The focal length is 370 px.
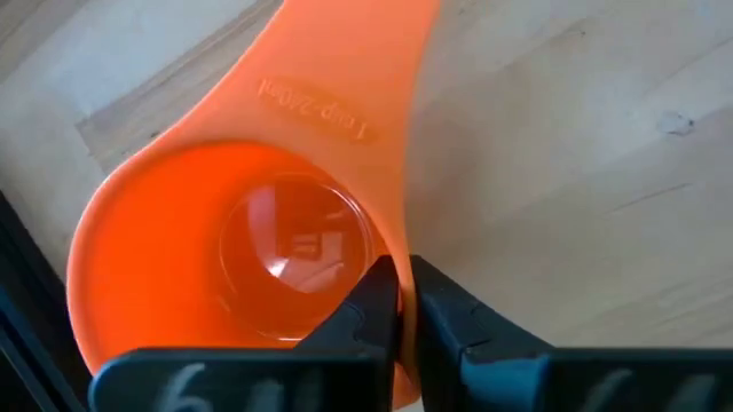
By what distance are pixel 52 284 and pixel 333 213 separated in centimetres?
13.3

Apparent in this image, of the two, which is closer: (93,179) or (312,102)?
(312,102)

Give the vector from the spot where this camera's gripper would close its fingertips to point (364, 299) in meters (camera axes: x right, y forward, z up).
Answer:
(-0.011, -0.033, 0.000)

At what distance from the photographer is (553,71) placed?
0.11m

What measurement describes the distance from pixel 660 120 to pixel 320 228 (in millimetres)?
112

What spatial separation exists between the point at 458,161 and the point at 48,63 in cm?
16.0

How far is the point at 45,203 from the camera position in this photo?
0.15m

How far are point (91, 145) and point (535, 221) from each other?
0.17 m

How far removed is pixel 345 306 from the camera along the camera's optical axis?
0.07 m

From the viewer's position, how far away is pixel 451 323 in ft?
0.22

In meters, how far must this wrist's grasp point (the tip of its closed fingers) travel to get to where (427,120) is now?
0.05

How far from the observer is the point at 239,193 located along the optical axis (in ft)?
0.41

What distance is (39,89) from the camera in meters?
0.14

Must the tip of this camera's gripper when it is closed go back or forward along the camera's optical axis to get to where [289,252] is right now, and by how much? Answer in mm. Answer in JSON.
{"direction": "forward", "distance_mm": 23}

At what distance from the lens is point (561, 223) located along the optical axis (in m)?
0.12

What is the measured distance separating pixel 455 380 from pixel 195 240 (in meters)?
0.10

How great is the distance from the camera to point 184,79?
13.4 centimetres

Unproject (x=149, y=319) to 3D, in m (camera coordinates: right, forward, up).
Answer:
(-0.064, 0.108, -0.033)

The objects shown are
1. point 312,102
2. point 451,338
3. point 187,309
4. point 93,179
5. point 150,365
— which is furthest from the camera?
point 93,179

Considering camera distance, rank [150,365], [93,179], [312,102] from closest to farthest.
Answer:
[150,365] → [312,102] → [93,179]

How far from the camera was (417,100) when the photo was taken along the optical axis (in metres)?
0.12

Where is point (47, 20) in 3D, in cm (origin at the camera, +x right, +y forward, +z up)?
(-12.1, 13.8, 7.1)

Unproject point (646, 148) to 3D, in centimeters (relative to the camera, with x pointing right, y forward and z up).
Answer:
(8.5, 11.3, 1.9)

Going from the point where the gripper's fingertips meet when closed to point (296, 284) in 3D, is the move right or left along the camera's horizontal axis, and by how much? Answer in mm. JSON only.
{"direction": "left", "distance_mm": 36}

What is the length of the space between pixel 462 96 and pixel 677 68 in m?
0.06

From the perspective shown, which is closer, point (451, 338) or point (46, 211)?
point (451, 338)

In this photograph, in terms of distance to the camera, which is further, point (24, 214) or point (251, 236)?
point (24, 214)
